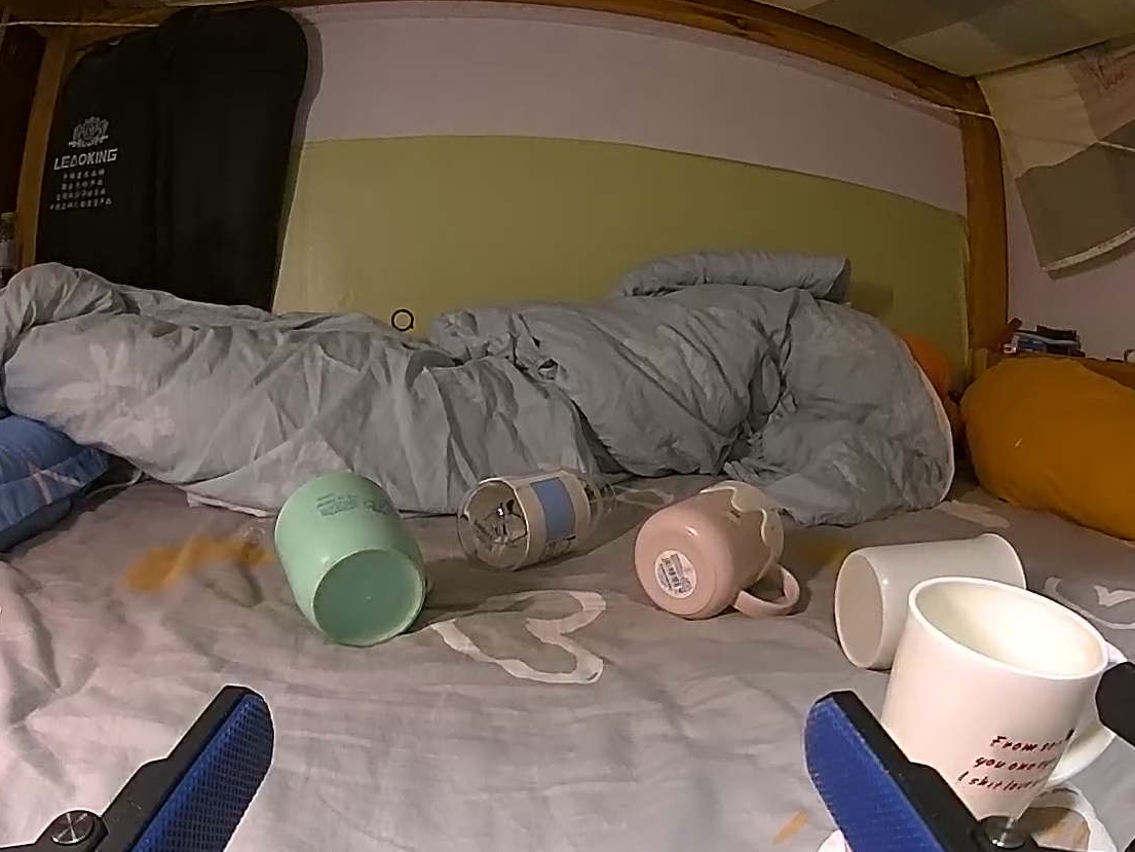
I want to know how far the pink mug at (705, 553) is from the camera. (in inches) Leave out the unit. 15.9
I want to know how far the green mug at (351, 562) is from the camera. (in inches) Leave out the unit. 13.8
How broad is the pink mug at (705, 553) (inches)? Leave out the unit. 3.1
